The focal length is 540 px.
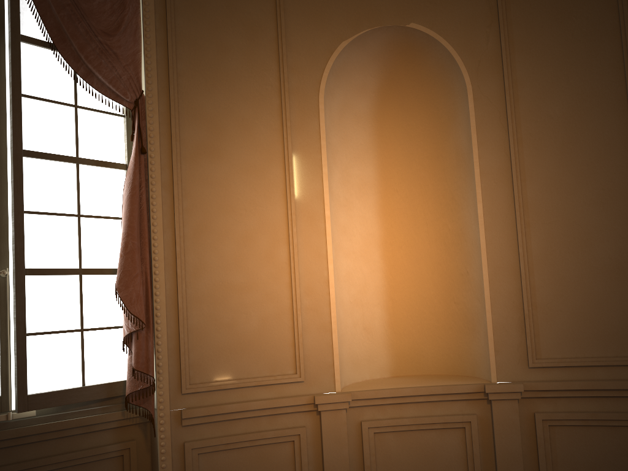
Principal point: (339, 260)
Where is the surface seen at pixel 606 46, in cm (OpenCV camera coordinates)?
(156, -125, 318)

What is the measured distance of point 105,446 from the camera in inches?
119

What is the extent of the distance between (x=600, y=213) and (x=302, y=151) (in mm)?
1792

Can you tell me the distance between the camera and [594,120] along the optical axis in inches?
125

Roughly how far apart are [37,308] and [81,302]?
22cm

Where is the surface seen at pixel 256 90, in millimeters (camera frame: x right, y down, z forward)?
(-501, -1034, 3306)

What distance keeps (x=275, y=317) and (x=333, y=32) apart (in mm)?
1811

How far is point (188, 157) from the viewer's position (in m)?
3.15

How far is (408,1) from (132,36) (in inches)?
66.8

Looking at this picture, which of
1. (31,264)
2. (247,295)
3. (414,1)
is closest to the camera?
(31,264)

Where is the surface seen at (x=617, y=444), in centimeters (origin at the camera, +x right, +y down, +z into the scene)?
(157, 103, 306)

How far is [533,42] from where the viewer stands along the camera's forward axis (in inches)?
130

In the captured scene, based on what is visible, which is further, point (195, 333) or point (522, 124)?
point (522, 124)

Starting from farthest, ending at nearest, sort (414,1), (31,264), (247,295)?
(414,1) > (247,295) > (31,264)

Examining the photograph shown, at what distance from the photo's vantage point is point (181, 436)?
3.00 m

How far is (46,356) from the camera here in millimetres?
2828

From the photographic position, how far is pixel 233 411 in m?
3.06

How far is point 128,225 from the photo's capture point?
114 inches

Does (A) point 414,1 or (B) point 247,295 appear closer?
(B) point 247,295

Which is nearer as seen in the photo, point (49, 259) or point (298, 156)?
point (49, 259)

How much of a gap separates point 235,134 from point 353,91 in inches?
37.7

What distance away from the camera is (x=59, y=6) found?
9.46 ft

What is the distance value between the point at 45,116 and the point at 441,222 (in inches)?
96.7
